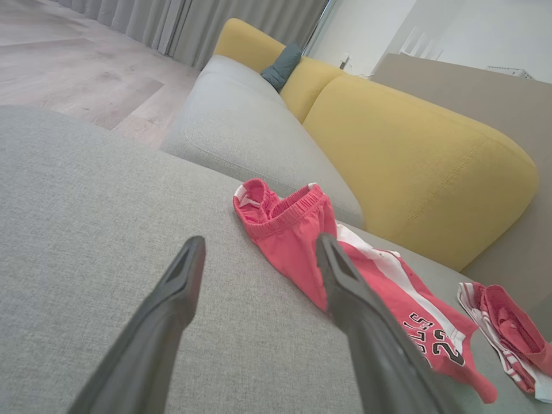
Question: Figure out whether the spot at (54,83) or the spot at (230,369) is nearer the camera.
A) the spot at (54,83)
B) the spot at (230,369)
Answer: B

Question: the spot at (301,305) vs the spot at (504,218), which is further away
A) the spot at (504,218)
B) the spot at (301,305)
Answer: A

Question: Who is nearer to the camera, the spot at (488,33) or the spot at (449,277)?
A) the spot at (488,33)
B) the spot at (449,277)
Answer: B

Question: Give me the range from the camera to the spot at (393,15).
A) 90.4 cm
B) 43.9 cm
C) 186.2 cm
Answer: C

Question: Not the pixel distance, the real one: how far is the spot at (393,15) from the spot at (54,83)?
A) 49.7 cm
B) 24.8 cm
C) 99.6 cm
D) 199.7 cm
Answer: D

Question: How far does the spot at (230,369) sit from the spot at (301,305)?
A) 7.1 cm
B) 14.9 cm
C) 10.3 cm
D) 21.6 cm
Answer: C

